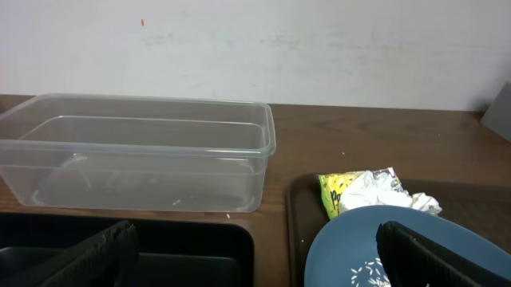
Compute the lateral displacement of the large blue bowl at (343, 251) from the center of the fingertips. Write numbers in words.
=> Right: eighty-six millimetres
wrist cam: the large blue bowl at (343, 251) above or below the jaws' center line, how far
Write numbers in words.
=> Down: one hundred thirty-seven millimetres
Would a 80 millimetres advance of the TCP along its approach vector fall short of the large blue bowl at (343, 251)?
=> Yep
